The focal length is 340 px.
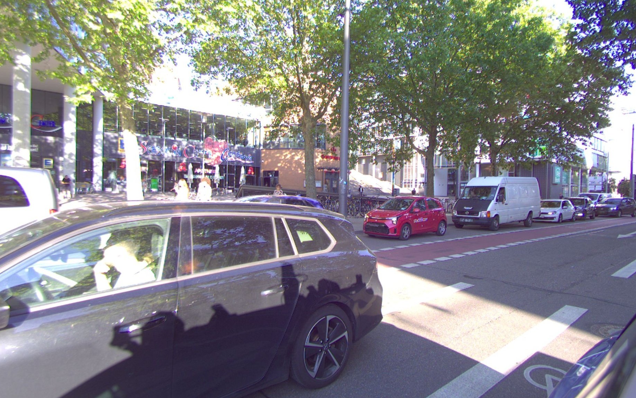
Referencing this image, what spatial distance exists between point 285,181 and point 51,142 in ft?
81.8

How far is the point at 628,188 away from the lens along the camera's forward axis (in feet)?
183

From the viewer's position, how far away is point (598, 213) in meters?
26.2

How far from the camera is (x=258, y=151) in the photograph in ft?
151

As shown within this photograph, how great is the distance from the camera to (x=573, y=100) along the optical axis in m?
27.7

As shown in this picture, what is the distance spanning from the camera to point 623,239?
40.6 ft

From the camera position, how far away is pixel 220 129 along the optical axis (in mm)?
52658

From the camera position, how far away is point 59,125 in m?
32.6

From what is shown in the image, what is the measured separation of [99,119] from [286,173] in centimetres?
2148

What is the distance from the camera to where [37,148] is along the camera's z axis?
27825mm

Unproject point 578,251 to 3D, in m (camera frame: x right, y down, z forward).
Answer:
(7.06, 1.37, 9.48)

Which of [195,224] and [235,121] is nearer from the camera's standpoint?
[195,224]

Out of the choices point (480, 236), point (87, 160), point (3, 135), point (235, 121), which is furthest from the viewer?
point (235, 121)

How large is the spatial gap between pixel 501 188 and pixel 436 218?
17.0 ft

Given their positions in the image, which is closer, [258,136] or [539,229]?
[539,229]

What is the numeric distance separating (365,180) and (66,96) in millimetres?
63964

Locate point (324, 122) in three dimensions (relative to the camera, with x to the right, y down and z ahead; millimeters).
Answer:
(337, -3960, 18254)

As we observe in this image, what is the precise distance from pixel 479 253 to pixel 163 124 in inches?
1448

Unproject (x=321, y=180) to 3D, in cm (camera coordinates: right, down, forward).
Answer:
(44, -242, 4518)

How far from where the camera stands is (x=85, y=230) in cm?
184

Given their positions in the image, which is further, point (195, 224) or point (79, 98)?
point (79, 98)

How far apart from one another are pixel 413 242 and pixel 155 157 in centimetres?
3491

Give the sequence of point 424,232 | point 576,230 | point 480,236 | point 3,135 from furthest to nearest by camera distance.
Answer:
point 3,135 > point 576,230 > point 424,232 > point 480,236
